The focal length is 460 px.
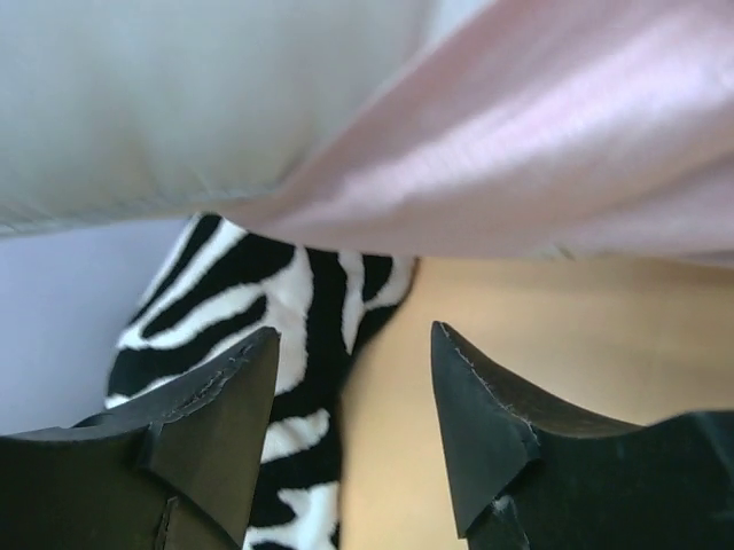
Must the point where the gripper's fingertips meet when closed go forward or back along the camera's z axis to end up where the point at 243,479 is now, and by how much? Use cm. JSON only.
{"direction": "back", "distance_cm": 3.9}

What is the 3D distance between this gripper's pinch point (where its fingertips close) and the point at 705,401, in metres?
0.200

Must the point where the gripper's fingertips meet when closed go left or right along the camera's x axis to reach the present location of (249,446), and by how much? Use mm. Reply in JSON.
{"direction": "left", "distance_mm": 25}

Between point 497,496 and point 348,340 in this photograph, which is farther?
point 348,340

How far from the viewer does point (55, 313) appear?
561 mm

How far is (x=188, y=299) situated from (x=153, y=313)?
5.8 centimetres

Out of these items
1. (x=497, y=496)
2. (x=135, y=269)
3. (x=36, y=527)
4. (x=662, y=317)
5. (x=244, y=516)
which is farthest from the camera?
(x=135, y=269)

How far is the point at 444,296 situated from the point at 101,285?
0.454 metres

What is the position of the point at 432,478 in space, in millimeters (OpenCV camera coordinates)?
(46, 145, 327)

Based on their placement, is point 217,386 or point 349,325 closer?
point 217,386

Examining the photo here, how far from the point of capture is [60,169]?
115mm

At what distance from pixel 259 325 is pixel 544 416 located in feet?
1.166

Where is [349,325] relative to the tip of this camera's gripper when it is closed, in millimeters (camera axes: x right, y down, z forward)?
(-14, 26, 286)

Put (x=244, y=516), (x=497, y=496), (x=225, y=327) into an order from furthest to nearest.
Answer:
(x=225, y=327), (x=244, y=516), (x=497, y=496)

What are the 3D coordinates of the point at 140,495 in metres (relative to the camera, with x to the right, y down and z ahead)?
(-0.032, 0.030, 0.062)

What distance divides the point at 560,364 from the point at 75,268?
1.877ft

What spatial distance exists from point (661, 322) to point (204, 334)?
354 mm

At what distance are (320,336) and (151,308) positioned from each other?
0.616 ft

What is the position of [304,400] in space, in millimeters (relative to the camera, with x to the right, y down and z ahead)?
(-58, 109, 403)

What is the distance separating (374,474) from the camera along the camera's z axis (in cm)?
36.8

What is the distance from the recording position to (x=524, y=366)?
315mm

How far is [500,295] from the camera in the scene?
36.0 centimetres

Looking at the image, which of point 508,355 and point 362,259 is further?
point 362,259

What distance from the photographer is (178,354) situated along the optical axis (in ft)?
1.360

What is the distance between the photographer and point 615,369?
0.269 metres

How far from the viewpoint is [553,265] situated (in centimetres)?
33.7

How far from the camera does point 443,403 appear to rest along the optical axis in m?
0.127
